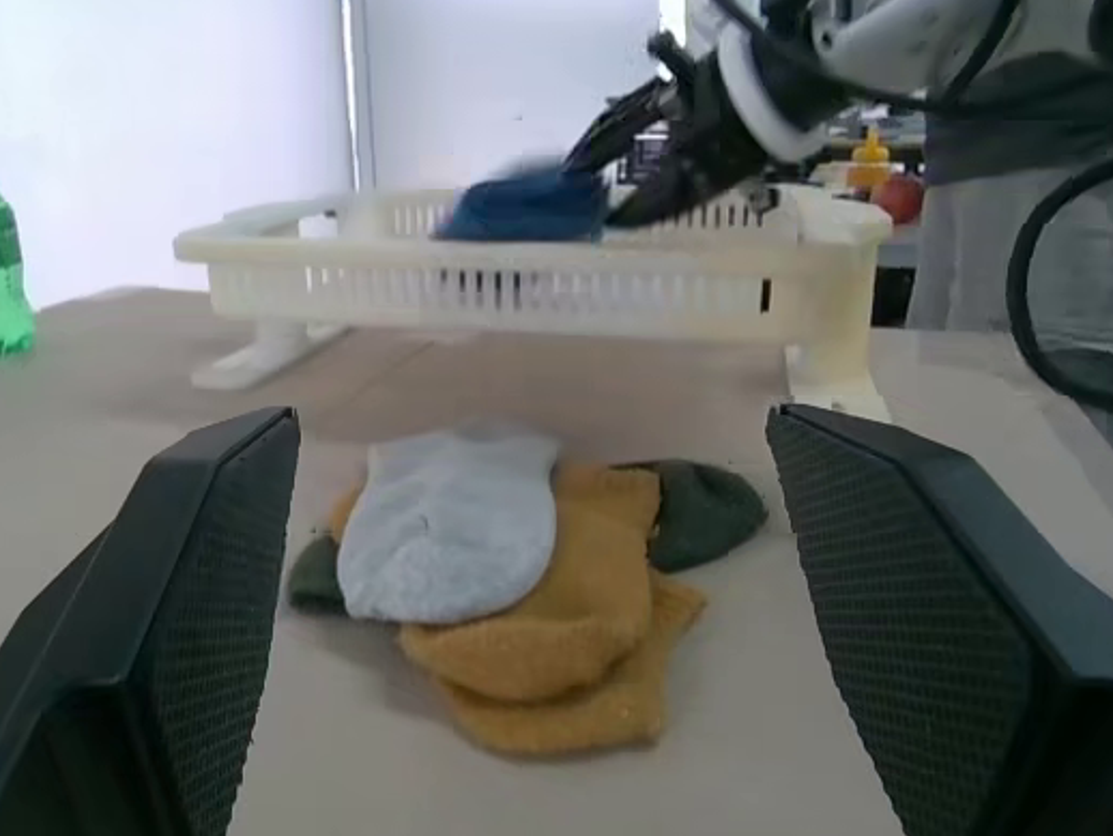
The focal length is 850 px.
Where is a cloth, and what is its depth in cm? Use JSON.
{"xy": [445, 542], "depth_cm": 28.3}
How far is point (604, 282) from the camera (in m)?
0.397
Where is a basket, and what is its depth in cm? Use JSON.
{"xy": [733, 274], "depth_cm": 37.7}
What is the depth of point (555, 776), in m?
0.215
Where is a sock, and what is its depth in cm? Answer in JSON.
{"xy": [585, 617], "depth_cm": 25.5}
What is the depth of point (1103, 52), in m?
0.289
